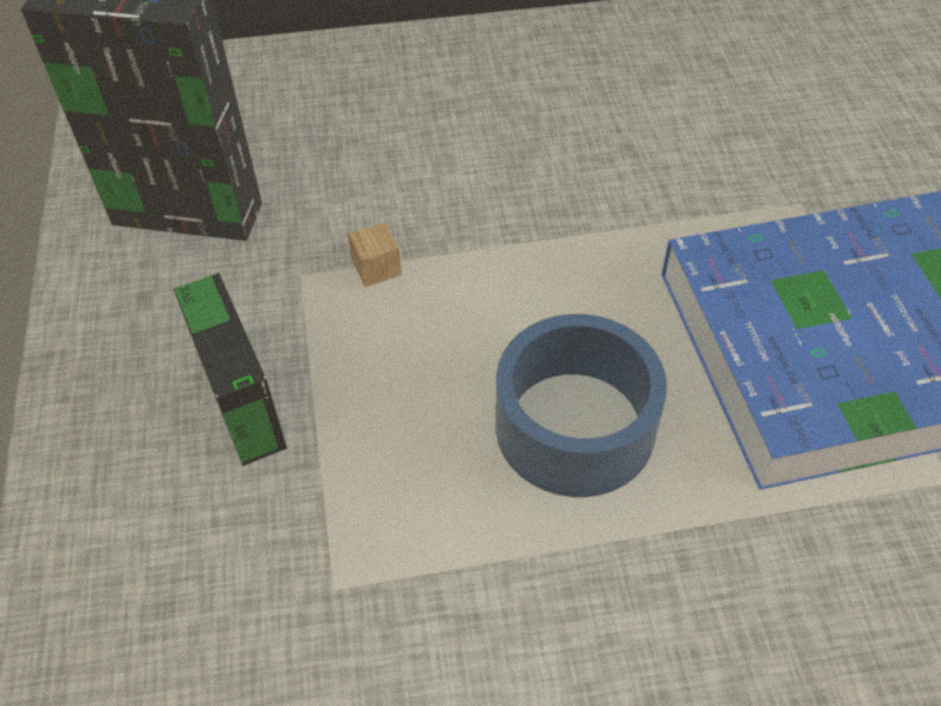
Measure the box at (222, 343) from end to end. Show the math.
Real size ≈ 10.7 cm
Edge pixels: (197, 280), (267, 455)
Size in pixels = √((267 - 197)² + (455 - 280)²) = 188 px
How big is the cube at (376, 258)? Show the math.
Real size ≈ 3.6 cm
Edge pixels: (366, 227), (384, 280)
Size in pixels = √((384 - 366)² + (280 - 227)²) = 56 px
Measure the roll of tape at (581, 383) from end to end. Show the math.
Real size ≈ 10.4 cm
Edge pixels: (581, 314), (581, 496)
Size in pixels = 496 - 314 = 182 px
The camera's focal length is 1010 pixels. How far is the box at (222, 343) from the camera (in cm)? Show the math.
Depth = focal length · real size / size in pixels = 1010 · 10.7 / 188 = 57.5 cm
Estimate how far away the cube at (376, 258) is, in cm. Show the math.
Depth = focal length · real size / size in pixels = 1010 · 3.6 / 56 = 64.9 cm
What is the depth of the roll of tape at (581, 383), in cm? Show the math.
Depth = focal length · real size / size in pixels = 1010 · 10.4 / 182 = 57.7 cm
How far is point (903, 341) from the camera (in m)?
0.584
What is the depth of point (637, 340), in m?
0.570
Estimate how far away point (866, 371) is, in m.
0.572
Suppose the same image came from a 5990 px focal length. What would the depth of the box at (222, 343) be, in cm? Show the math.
Depth = focal length · real size / size in pixels = 5990 · 10.7 / 188 = 340.9 cm
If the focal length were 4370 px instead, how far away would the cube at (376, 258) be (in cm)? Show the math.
Depth = focal length · real size / size in pixels = 4370 · 3.6 / 56 = 280.9 cm
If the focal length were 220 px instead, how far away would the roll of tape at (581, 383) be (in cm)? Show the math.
Depth = focal length · real size / size in pixels = 220 · 10.4 / 182 = 12.6 cm
